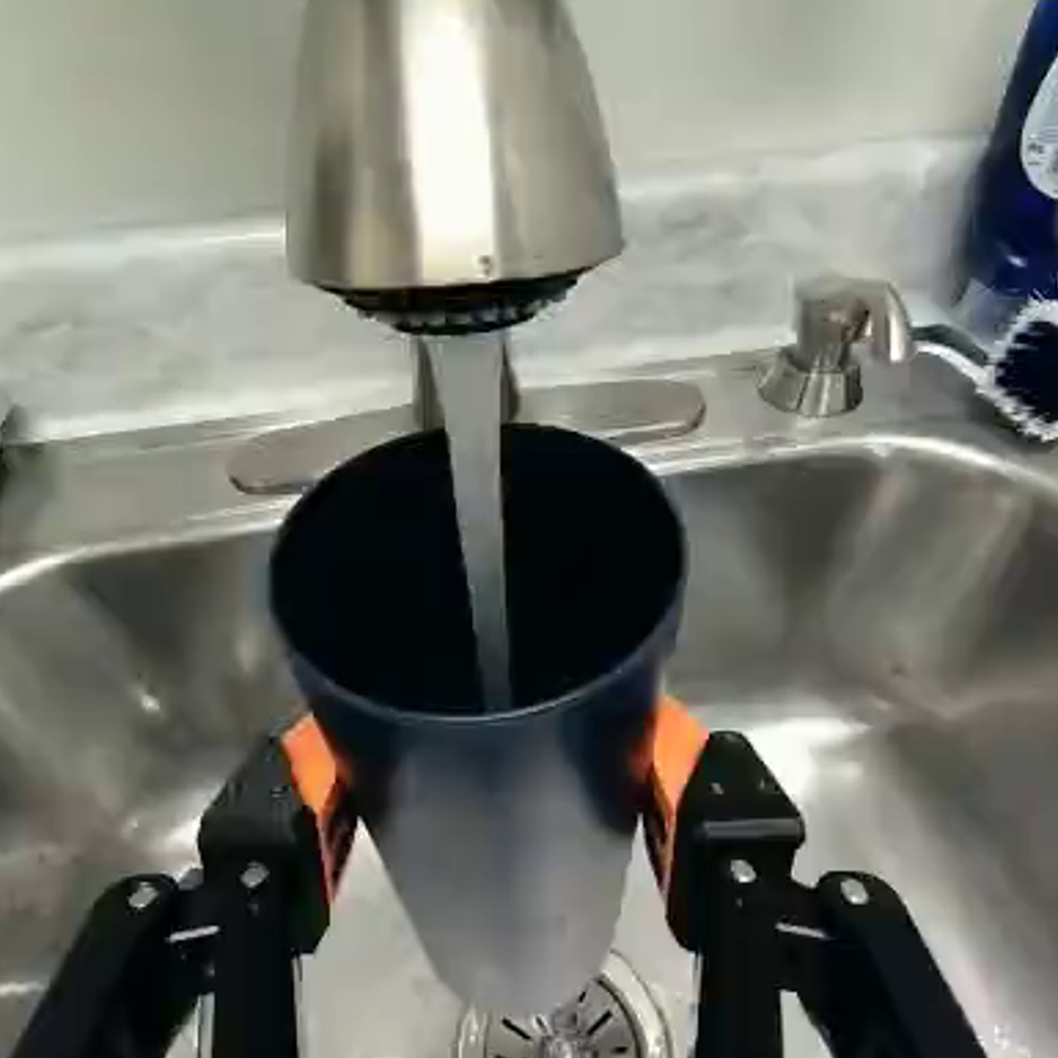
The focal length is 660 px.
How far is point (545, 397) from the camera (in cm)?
37.2
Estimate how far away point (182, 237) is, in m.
0.350
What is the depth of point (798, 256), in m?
0.398
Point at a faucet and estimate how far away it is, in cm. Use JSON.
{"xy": [812, 377], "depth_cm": 35.4}
